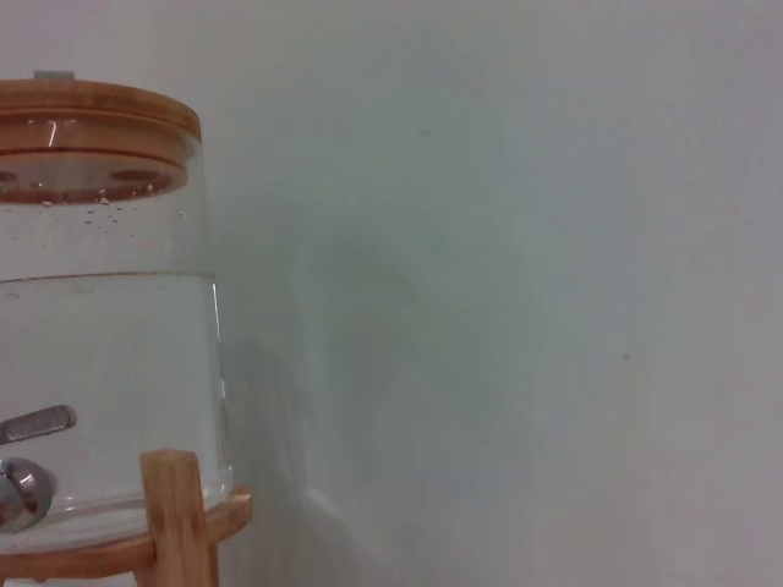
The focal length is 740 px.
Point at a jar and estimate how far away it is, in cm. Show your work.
Position in the image: (110, 360)
Edges: (115, 86), (115, 537)
Apparent span = 537 - 86 = 451 px
Physical span ≈ 22.0 cm
Distance from the camera = focal length · physical span / apparent span = 740 · 22.0 / 451 = 36.1 cm
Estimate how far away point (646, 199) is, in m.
0.407
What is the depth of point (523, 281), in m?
0.440
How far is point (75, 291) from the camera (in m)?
0.365
